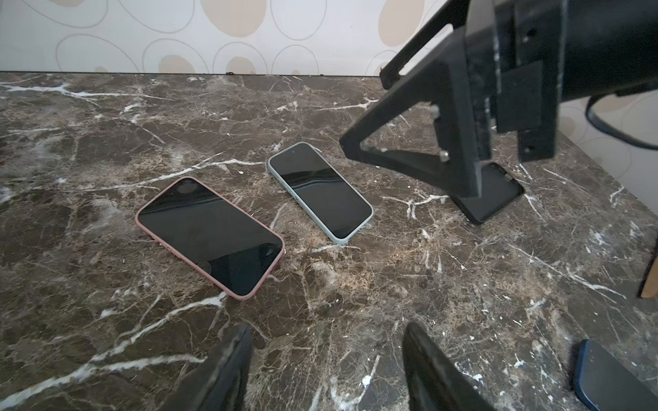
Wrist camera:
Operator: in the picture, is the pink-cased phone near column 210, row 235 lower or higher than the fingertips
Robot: Higher.
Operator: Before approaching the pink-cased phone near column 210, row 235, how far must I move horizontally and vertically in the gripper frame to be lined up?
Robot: 122 mm left / 51 mm down.
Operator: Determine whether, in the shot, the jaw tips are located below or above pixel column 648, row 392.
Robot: Above.
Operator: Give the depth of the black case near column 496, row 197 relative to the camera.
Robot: 381 mm.
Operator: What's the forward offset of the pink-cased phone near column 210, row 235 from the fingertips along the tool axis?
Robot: 148 mm.
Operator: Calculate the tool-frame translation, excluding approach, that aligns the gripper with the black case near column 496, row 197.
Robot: 286 mm right / 73 mm down.
